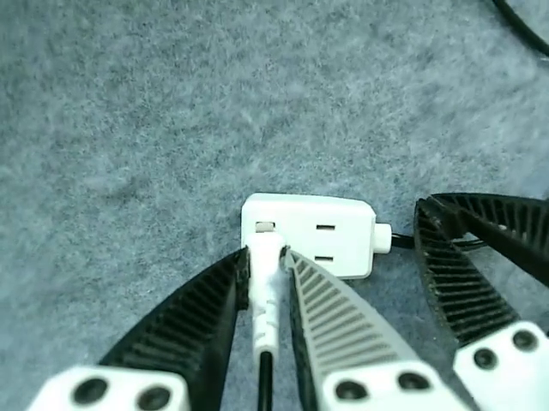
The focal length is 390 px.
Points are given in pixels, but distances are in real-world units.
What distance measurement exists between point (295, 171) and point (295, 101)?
0.071 ft

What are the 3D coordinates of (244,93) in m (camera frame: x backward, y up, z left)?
(-0.117, 0.034, 0.009)

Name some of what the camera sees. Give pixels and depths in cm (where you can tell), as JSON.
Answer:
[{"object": "white two-prong plug", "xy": [263, 303], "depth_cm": 11.9}, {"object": "white rectangular plastic outlet block", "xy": [322, 234]}]

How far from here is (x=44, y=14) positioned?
11.3 centimetres

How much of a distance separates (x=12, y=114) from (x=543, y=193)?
169mm

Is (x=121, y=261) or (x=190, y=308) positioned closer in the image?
(x=190, y=308)

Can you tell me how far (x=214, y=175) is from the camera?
123 mm

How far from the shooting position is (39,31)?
4.47 inches

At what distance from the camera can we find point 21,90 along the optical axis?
0.117 m

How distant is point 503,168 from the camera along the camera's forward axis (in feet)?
0.403

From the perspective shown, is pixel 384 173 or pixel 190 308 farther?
pixel 384 173

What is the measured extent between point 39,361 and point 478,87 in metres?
0.173

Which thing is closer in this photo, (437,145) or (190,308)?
(190,308)

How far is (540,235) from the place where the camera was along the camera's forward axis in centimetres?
10.4

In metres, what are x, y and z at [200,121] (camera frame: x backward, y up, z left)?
(-0.119, 0.026, 0.023)

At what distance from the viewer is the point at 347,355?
84mm

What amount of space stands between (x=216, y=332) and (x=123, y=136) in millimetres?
67

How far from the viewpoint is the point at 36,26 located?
113 mm
